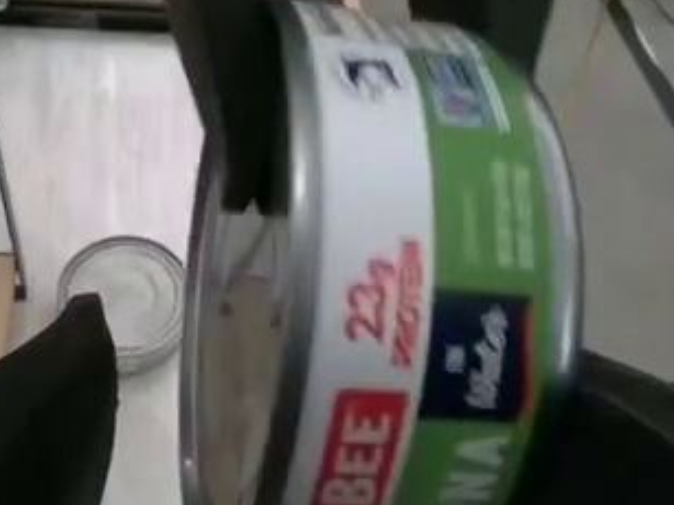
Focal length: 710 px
How far is the surface at column 646, row 110 from where the picture was taken? I need it in cm. Round it.

210 centimeters

By how much does the camera's distance to the surface at column 631, row 242 exceed its distance to the surface at column 558, row 343? I need it in cm. Round it.

174 centimeters

By what amount is the surface at column 178, row 106 deeper than the surface at column 448, row 27? I need it in cm. Round it.

47 centimeters

dist the surface at column 631, row 242 to the surface at column 448, row 27? I need it in cm. Round it.

185 centimeters

Check whether the distance from the camera to the surface at column 604, row 93 exceeds 480 centimeters.

Nope

dist the surface at column 604, row 93 to the surface at column 646, row 110? I need it in cm. Round it.

12 centimeters

